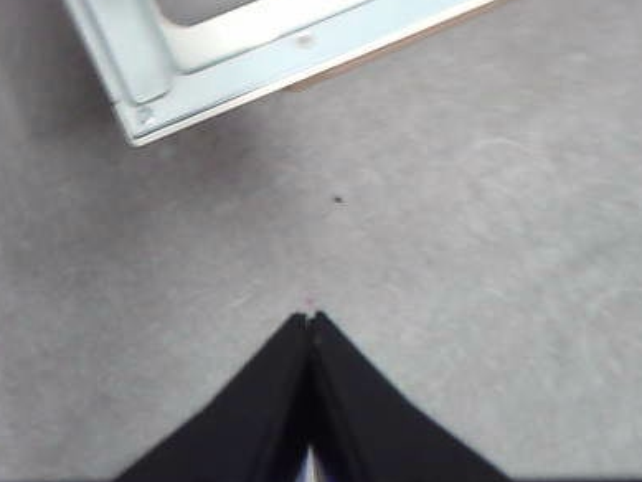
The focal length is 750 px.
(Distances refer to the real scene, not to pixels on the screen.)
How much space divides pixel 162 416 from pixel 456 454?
25.6cm

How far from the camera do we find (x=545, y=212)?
35.9 centimetres

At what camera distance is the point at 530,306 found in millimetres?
349

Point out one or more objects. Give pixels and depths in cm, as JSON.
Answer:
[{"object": "door", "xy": [261, 37], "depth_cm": 31.5}]

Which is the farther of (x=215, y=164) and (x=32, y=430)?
(x=215, y=164)

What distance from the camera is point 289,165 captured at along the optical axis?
351 mm

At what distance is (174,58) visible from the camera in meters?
0.309

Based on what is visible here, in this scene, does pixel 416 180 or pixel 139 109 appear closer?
pixel 139 109

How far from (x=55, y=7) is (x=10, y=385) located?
0.580 ft

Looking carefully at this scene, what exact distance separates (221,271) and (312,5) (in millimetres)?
125

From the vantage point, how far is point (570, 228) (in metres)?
0.359

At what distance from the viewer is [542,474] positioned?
0.335 m

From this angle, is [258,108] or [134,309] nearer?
[134,309]

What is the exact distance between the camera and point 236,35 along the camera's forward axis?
314 mm

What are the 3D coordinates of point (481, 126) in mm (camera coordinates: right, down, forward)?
(78, -56, 364)

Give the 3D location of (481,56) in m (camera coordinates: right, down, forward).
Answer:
(0.080, -0.092, 0.371)

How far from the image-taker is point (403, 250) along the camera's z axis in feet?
1.144

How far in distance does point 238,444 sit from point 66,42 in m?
0.310
